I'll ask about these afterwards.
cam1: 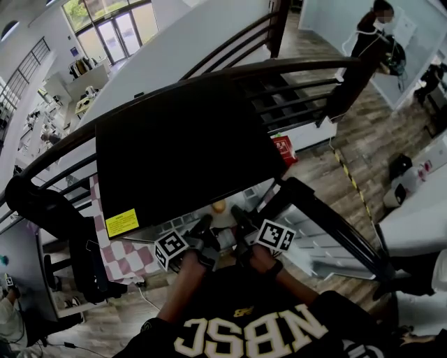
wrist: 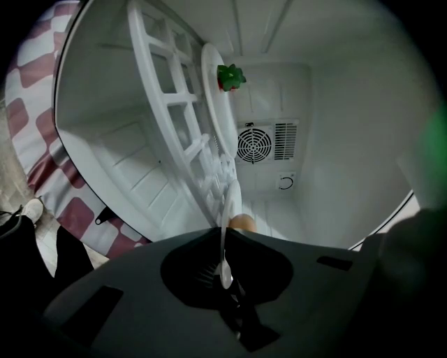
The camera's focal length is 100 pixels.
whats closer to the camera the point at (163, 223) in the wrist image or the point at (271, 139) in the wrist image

The point at (271, 139) in the wrist image

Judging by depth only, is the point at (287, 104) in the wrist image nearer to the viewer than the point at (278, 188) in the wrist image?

Yep

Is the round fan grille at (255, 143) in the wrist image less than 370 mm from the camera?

Yep

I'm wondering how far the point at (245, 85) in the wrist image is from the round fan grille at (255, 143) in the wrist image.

117 mm

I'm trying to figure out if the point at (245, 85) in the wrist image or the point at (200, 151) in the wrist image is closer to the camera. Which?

The point at (200, 151) in the wrist image

